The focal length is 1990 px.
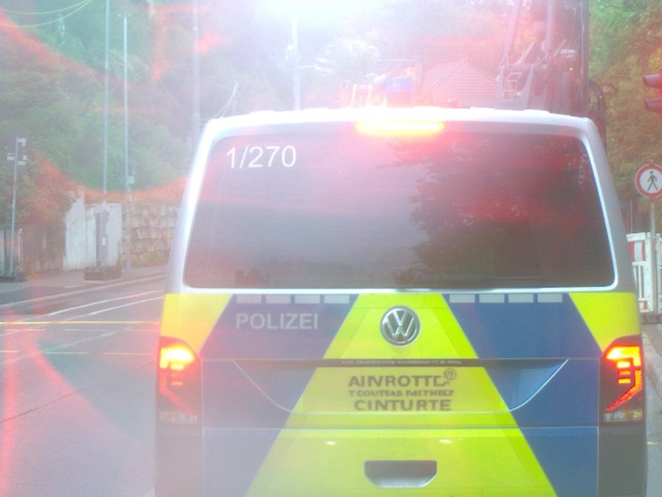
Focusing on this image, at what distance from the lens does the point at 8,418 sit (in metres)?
15.1

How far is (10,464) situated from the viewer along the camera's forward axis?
12590 mm

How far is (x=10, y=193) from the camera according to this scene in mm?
42850

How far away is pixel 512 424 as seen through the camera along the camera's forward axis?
6.98 metres

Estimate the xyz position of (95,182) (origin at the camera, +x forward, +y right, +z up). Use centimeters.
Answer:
(4682, -549, 155)

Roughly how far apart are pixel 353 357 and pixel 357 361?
0.02 metres

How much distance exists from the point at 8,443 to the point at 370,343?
7.05m

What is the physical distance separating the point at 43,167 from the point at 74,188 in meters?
4.03

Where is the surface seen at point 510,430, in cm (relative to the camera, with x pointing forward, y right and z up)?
(697, 63, -63)

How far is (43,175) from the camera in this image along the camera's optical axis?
143 ft

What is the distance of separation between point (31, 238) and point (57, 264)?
361 centimetres

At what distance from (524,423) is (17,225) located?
34.7m

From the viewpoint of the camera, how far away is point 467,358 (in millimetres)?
6974

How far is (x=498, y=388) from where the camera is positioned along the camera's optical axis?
23.0ft

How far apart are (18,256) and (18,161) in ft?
9.85

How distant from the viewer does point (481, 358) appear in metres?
6.97

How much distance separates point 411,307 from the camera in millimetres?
6991

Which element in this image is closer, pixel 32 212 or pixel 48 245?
pixel 32 212

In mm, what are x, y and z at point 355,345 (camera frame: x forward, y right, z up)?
(6993, 86, -337)
